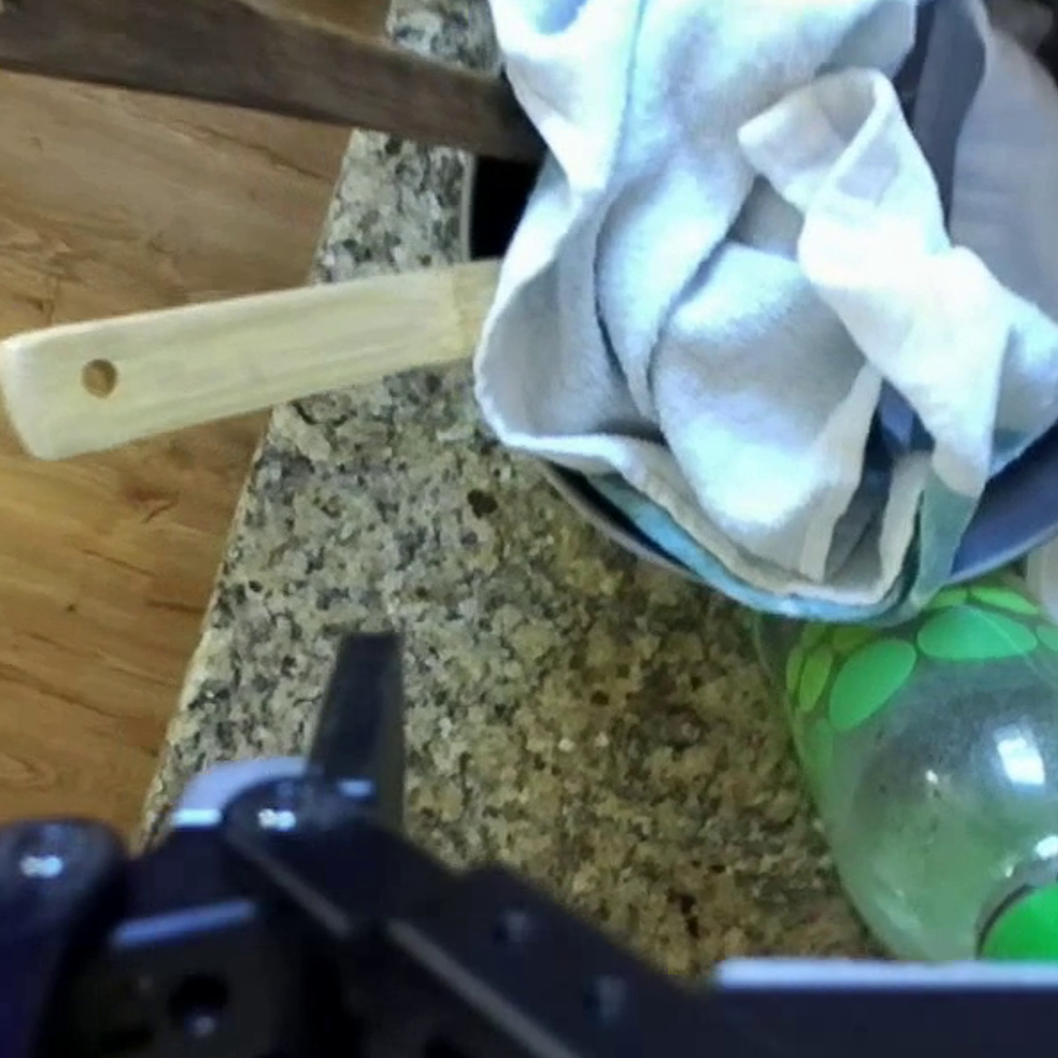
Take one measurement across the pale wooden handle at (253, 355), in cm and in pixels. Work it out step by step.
True size ≈ 2.4 cm
Endpoints: (242, 298), (264, 408)
Size in the image = √((264 − 242)² + (408 − 298)²) = 112 px
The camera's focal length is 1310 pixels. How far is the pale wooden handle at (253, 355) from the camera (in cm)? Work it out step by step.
Depth = focal length × true size / size in the image = 1310 × 2.4 / 112 = 28.1 cm
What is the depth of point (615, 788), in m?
0.536
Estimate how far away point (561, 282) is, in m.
0.311
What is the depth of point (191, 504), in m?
1.444
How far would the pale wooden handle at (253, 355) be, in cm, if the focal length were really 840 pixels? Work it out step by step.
Depth = focal length × true size / size in the image = 840 × 2.4 / 112 = 18.0 cm
